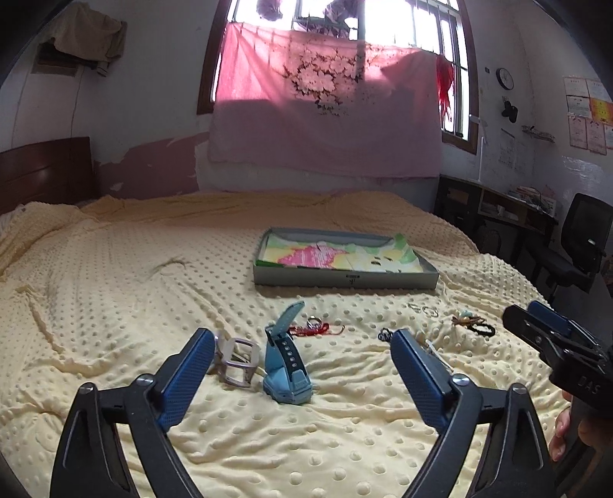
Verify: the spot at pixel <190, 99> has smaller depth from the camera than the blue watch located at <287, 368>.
No
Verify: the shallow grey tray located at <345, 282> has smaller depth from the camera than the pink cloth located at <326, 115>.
Yes
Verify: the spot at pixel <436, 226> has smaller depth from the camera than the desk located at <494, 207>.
Yes
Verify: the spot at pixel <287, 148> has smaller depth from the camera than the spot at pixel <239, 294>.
No
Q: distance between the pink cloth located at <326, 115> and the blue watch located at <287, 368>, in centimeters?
126.5 centimetres
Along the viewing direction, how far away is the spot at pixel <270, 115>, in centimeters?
106.0 centimetres
